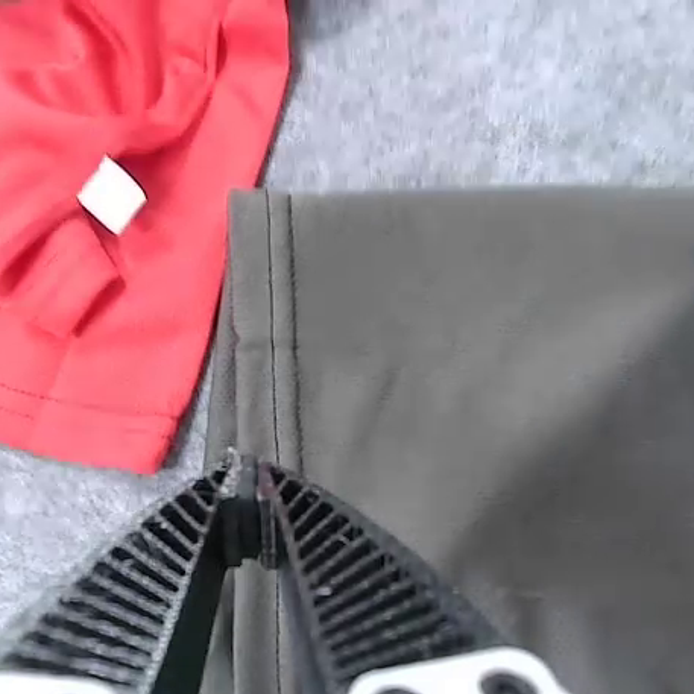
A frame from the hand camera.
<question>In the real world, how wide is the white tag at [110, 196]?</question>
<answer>1.7 cm.</answer>
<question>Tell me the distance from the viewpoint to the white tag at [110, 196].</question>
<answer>20.7 cm.</answer>
